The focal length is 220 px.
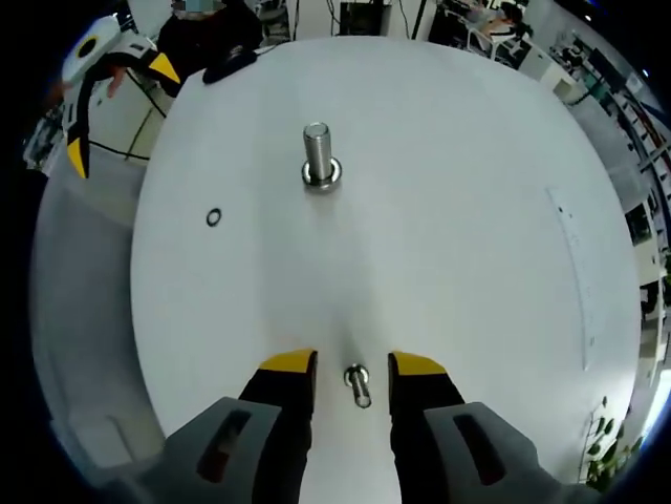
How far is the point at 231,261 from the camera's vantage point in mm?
178

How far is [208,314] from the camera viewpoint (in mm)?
166

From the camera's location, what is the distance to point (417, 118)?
0.224 metres

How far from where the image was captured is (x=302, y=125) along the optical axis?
216mm

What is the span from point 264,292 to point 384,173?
153 millimetres

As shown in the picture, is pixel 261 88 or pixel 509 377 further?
pixel 261 88

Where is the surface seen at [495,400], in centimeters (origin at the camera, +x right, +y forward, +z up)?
(15.1, 14.8, -14.2)

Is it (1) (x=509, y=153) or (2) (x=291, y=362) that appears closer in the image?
(2) (x=291, y=362)

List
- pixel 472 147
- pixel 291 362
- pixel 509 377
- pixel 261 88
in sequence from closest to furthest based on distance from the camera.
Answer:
pixel 291 362 < pixel 509 377 < pixel 472 147 < pixel 261 88

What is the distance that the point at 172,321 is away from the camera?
0.533 feet

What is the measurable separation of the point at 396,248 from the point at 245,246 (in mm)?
130

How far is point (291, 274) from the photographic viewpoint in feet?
0.579

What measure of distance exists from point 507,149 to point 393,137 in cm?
17.8

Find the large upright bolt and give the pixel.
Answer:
(320, 158)

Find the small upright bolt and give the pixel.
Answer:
(356,383)

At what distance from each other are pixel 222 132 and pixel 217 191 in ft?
0.304

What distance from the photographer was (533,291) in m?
0.174

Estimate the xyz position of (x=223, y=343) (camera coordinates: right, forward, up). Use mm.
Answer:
(-101, 161, -73)

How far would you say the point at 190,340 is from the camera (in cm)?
15.9
